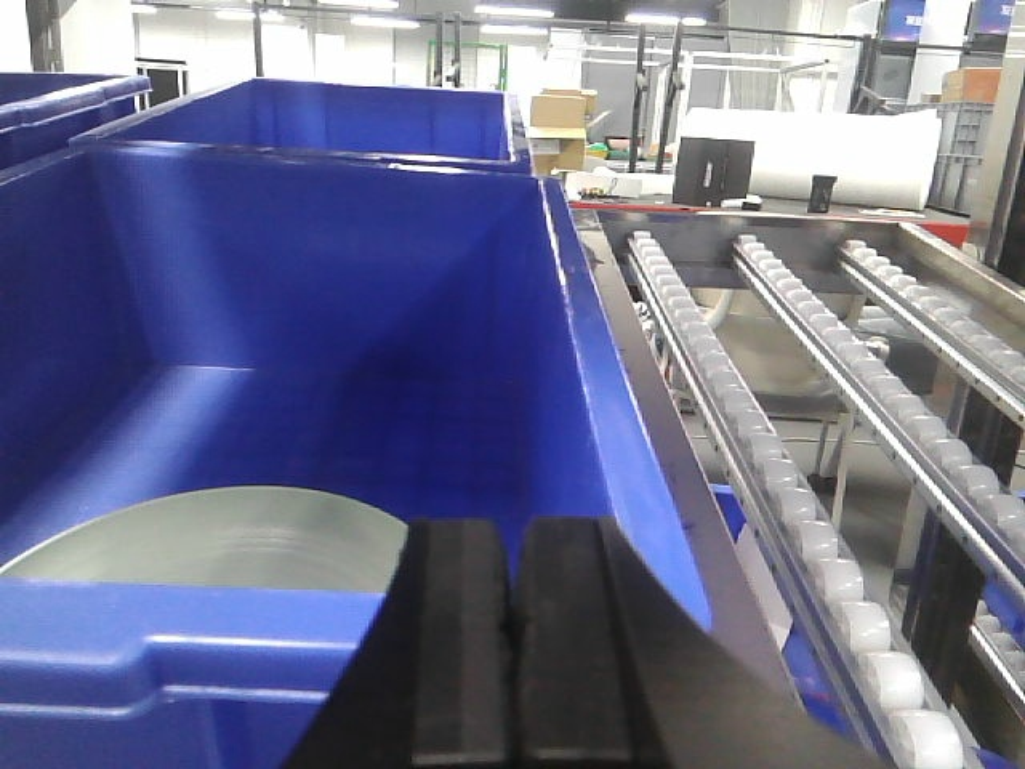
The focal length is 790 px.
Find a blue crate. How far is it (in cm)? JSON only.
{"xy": [428, 127], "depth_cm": 99.8}
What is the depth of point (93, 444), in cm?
52.6
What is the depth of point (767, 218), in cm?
108.5
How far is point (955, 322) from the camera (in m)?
0.85
